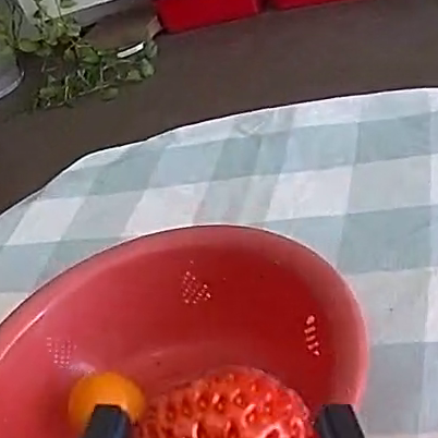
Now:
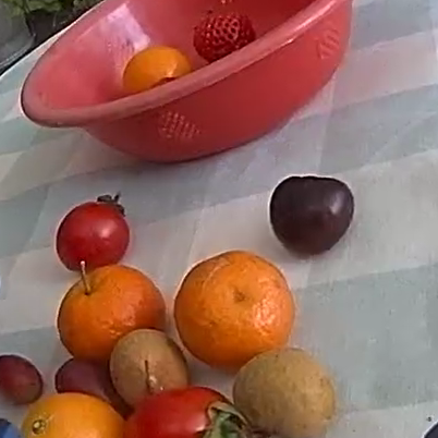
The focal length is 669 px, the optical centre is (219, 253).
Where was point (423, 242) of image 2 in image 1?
out of view
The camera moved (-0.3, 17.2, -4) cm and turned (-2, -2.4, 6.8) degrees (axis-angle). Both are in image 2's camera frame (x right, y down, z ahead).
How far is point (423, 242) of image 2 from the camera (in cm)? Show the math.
Same point in image 1: out of view, so can't triangulate
Estimated depth ~ 21.9 cm
